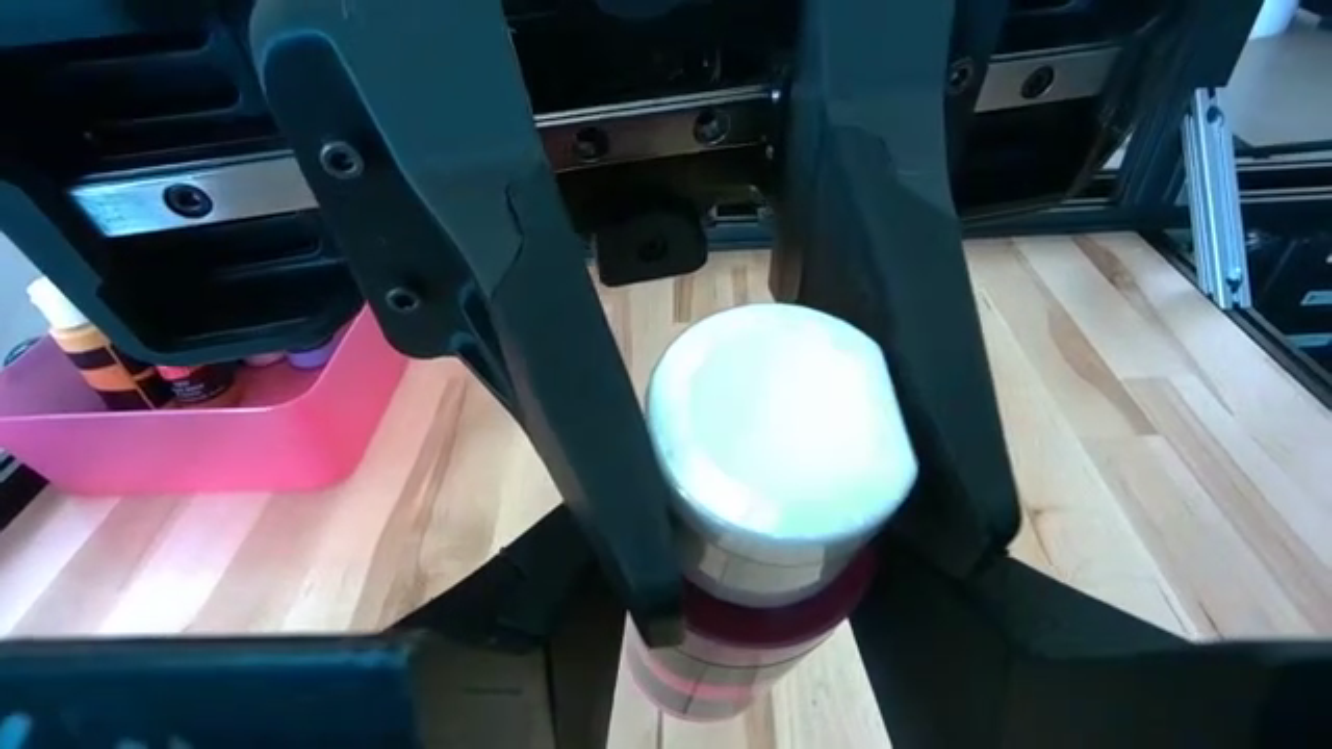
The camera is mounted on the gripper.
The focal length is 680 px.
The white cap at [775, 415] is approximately 2.5 cm in width.
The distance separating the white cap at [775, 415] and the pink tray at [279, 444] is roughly 34.4 cm.
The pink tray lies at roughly 33.8 cm from the camera.
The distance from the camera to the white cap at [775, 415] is 6.4 cm.
